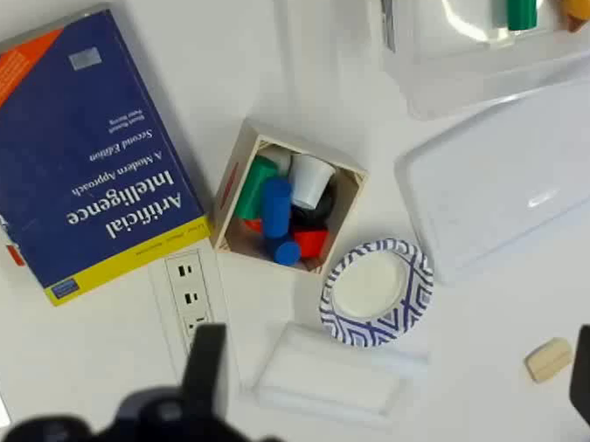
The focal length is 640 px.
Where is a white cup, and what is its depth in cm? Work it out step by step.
Pixel: (310, 172)
Edge pixels: (293, 204), (316, 158)
Apparent size = √((316 − 293)² + (204 − 158)²) = 51 px
Actual size ≈ 5.1 cm
Distance = focal length × actual size / apparent size = 640 × 5.1 / 51 = 64.0 cm
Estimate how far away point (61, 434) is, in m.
0.106
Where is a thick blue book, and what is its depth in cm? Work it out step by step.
Pixel: (38, 109)
Edge pixels: (6, 42), (115, 277)
Apparent size = √((115 − 6)² + (277 − 42)²) = 259 px
Actual size ≈ 24.3 cm
Distance = focal length × actual size / apparent size = 640 × 24.3 / 259 = 60.0 cm
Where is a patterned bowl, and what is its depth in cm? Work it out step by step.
Pixel: (376, 293)
Edge pixels: (332, 336), (419, 249)
Apparent size = √((419 − 332)² + (336 − 249)²) = 123 px
Actual size ≈ 15.2 cm
Distance = focal length × actual size / apparent size = 640 × 15.2 / 123 = 79.1 cm
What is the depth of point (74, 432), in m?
0.108
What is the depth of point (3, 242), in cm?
66.8
